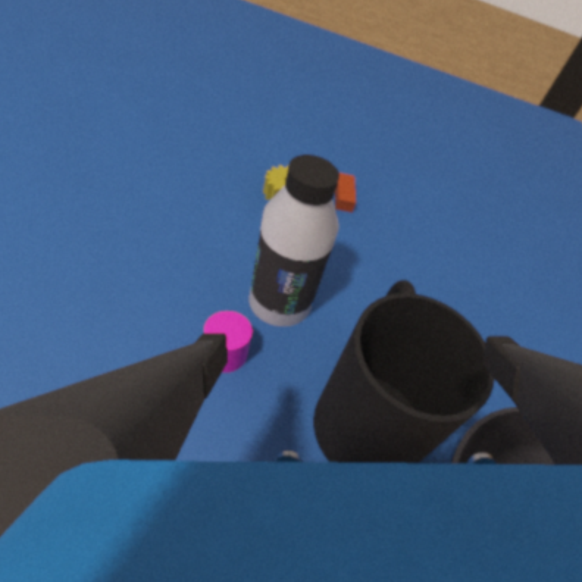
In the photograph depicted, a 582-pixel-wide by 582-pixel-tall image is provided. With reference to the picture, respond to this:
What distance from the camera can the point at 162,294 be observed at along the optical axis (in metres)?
0.34

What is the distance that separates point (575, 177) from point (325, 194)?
486 mm

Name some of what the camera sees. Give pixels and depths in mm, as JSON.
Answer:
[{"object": "bottle", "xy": [296, 241], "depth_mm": 274}, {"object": "cylinder", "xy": [234, 335], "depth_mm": 294}, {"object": "mug", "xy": [409, 368], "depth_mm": 297}, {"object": "block", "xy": [346, 193], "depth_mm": 437}]

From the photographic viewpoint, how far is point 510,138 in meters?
0.60

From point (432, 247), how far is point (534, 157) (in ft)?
0.91

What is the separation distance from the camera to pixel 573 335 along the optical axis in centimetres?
38.9

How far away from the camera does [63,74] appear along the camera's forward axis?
49.3 centimetres

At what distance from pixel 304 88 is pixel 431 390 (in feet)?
1.43

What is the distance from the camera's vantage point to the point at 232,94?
1.749 ft

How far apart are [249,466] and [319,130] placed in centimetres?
49.9

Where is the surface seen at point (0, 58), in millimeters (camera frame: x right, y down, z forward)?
(-286, -232, 489)

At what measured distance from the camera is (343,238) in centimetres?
41.4

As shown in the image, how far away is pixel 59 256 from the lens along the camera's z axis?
0.35 m

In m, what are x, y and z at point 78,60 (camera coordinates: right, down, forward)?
(-0.223, -0.244, 0.514)

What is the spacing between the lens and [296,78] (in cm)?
58.8
